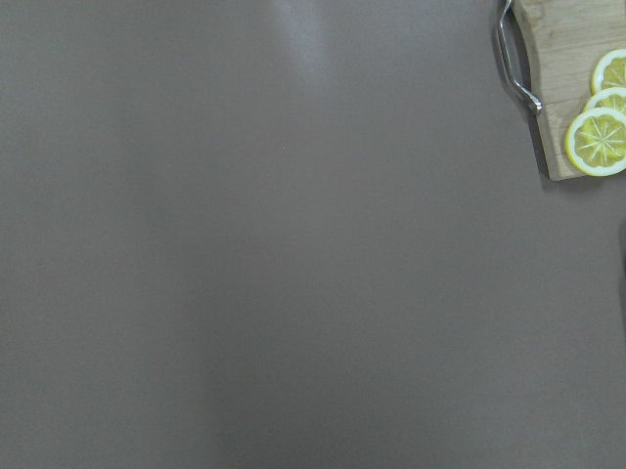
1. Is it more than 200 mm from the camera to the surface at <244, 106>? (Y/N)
Y.
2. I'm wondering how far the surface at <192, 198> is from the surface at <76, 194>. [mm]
98
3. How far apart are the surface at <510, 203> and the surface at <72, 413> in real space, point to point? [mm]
412
